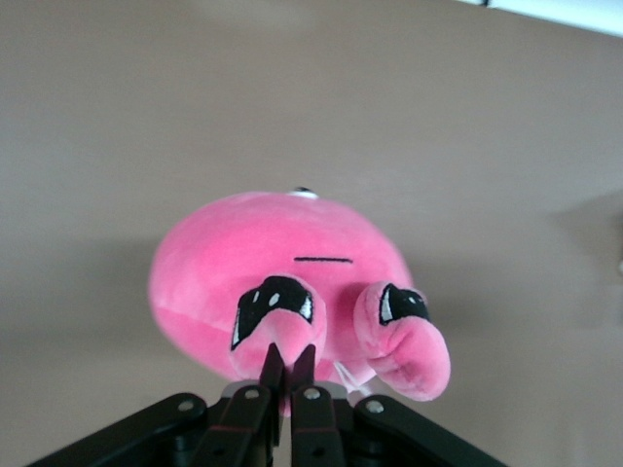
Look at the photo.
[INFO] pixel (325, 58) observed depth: 60.0 cm
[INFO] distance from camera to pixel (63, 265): 51.1 cm
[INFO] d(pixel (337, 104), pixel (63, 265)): 46.6 cm
